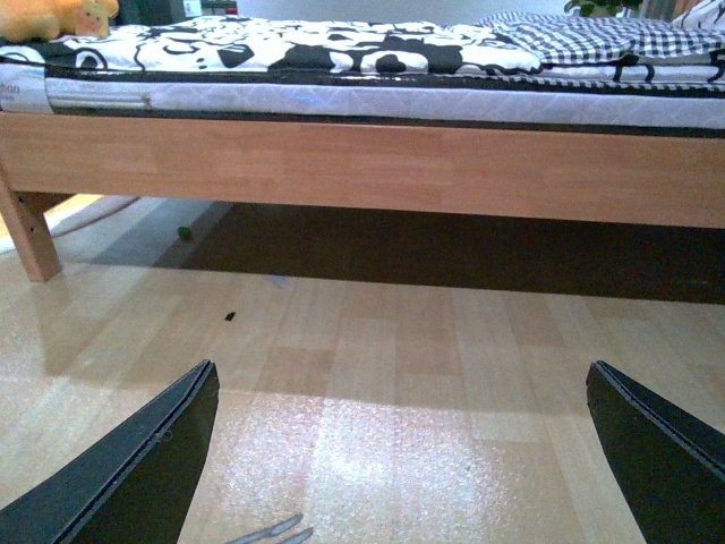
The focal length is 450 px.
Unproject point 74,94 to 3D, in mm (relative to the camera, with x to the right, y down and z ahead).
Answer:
(-566, -359, 877)

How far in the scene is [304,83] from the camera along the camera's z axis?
84.7 cm

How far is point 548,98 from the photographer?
0.815 m

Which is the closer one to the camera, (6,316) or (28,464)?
(28,464)

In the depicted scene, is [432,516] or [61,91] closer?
[432,516]

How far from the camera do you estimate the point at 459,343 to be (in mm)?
968

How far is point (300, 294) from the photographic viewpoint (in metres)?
1.122

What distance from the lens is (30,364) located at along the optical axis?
0.886 metres

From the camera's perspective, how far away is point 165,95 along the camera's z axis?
86.6 cm

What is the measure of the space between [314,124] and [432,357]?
0.519 m

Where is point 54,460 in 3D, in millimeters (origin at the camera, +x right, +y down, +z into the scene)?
(-474, 283, 688)

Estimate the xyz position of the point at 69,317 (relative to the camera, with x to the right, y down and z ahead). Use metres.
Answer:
(-0.667, 0.093, 1.020)

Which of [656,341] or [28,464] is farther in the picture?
[656,341]

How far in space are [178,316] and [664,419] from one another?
42.03 inches

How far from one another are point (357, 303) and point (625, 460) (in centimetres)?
100.7

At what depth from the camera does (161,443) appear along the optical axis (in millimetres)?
77

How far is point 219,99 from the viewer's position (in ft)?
2.815

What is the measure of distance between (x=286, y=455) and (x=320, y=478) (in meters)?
0.072

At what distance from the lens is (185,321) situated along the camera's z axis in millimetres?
1021

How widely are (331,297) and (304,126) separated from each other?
0.424 meters

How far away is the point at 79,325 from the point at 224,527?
0.638m
